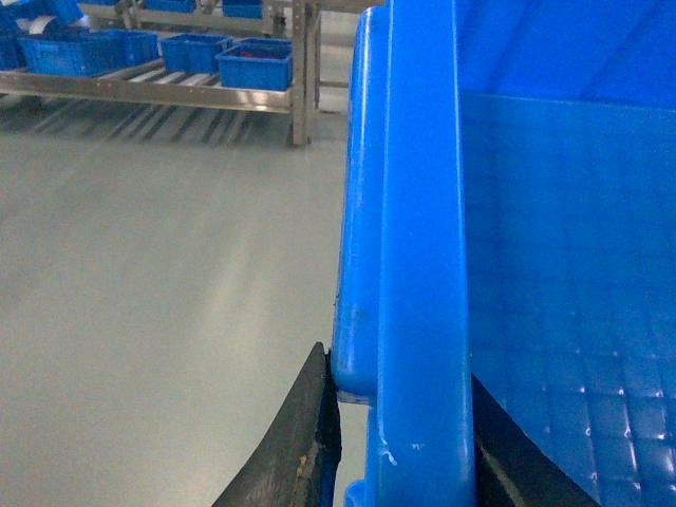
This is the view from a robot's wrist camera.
Input: Under 15 centimeters from the camera, the spot at <409, 123>? Answer yes or no.
Output: Yes
Input: Is the spot at <642, 440> set back farther from the camera than the spot at <644, 131>? Answer yes or no.
Output: No
Input: Out of the spot at <645, 421> and the spot at <363, 277>, which one is the farther away? Answer in a sentence.
Output: Between the spot at <645, 421> and the spot at <363, 277>, the one lying at greater depth is the spot at <645, 421>.
Input: Between the spot at <64, 69> and the spot at <391, 147>, which is at greater depth? Answer in a sentence.
Output: Of the spot at <64, 69> and the spot at <391, 147>, the one farther from the camera is the spot at <64, 69>.
Input: Tell me how far it is between the spot at <642, 440> and the spot at <391, 147>. Answer in a sentence.
Output: The segment joining the spot at <642, 440> and the spot at <391, 147> has a length of 23.2 centimeters.
